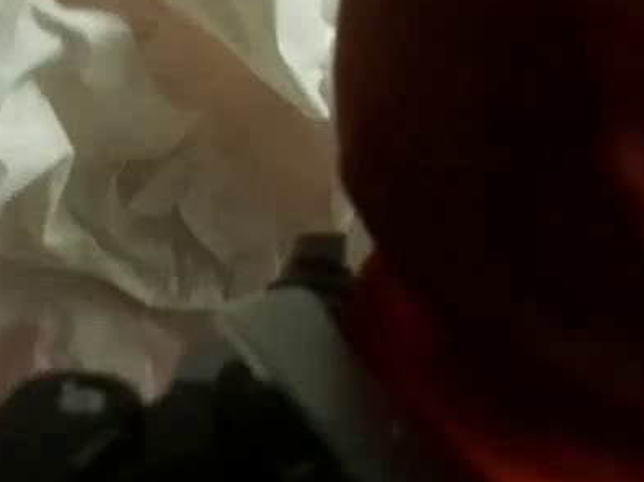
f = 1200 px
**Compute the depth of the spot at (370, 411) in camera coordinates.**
Around 11 cm.

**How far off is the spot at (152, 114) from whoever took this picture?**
Around 34 cm.

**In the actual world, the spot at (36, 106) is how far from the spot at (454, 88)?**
Around 24 cm.

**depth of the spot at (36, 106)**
Around 32 cm.

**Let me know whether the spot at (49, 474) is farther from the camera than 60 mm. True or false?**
True.

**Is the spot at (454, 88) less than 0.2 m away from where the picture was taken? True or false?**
True.

